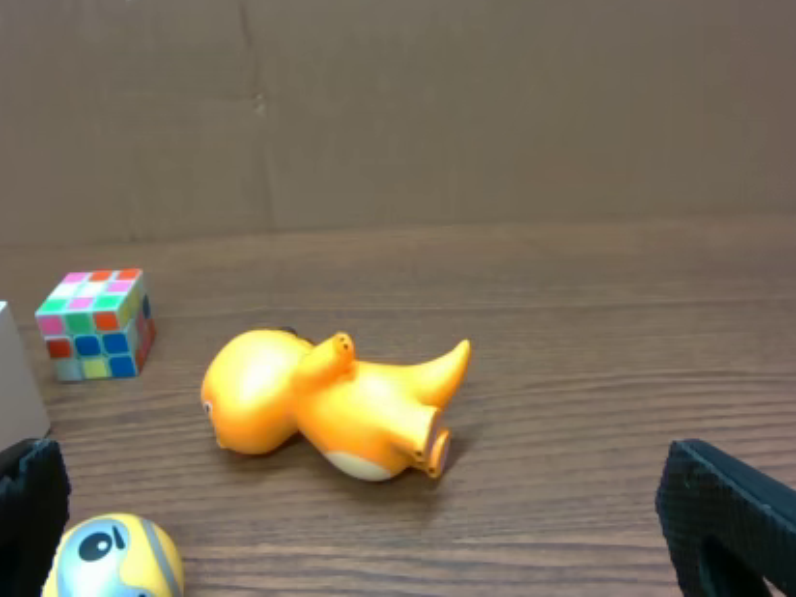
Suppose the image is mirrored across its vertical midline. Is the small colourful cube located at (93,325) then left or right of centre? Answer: right
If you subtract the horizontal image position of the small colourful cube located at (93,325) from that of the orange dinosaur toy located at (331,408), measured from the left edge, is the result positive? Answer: yes
